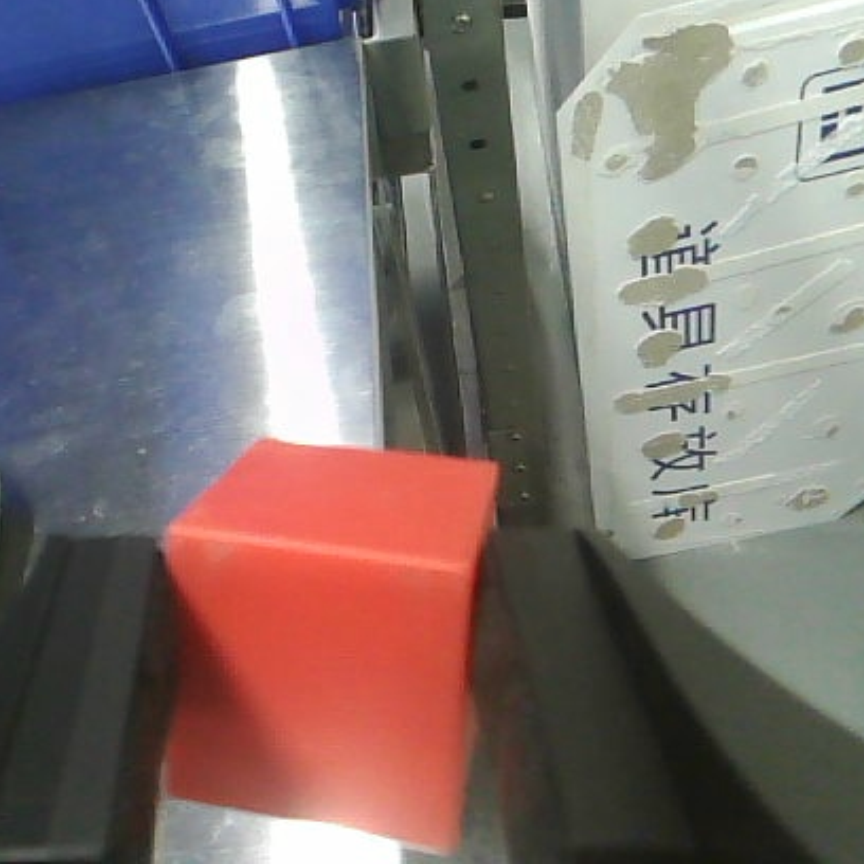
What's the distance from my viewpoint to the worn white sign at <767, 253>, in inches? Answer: Close to 34.6 inches.
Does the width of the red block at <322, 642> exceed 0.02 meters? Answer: Yep
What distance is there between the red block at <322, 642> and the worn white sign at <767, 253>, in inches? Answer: Somewhere around 33.6 inches.
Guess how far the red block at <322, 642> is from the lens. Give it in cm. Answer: Around 11.0 centimeters.
